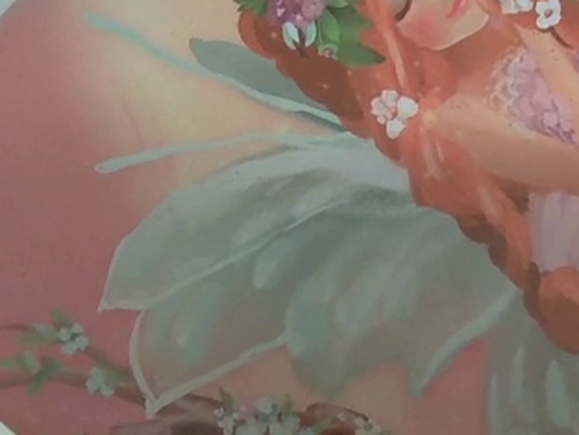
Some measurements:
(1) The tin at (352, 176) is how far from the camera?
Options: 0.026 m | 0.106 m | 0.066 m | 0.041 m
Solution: 0.106 m
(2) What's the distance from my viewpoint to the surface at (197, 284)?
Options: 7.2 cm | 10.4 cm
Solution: 10.4 cm
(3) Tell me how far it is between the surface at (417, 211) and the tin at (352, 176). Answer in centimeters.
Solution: 1.1 cm
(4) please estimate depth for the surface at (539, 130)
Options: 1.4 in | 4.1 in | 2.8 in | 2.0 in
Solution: 4.1 in
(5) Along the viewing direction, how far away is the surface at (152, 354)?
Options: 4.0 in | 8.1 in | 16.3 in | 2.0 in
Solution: 4.0 in
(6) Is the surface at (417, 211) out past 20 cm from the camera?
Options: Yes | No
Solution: No
